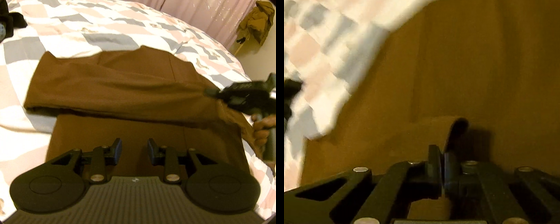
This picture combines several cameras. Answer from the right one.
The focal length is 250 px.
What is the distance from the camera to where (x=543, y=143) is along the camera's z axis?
12.4 centimetres

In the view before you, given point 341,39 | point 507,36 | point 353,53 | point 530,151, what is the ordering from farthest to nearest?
point 341,39 > point 353,53 > point 507,36 > point 530,151

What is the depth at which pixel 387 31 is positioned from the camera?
13.06 inches

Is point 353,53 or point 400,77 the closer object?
point 400,77

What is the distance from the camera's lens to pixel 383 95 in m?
0.28

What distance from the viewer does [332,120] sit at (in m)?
0.41

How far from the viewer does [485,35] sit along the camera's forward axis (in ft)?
0.61

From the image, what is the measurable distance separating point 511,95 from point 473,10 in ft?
0.32

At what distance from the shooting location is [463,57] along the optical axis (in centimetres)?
19.7

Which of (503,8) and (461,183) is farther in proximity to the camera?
(503,8)

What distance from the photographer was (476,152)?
0.15m

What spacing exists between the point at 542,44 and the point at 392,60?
0.615 ft

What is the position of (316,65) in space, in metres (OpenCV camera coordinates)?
(-0.280, -0.116, 0.610)

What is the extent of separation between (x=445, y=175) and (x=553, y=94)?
3.06 inches

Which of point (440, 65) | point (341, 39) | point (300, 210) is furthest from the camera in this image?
point (341, 39)

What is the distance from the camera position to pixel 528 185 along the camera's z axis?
0.252ft

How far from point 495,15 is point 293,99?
2.086 ft

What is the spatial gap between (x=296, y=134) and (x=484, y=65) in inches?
20.11

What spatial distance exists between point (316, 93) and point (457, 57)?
0.42 m

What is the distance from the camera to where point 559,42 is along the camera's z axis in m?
0.13

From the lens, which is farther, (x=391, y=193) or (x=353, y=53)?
(x=353, y=53)

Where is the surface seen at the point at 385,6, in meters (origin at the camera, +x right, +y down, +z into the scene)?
(-0.061, -0.166, 0.371)

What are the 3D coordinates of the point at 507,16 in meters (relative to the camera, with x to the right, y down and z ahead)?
(0.065, -0.073, 0.173)
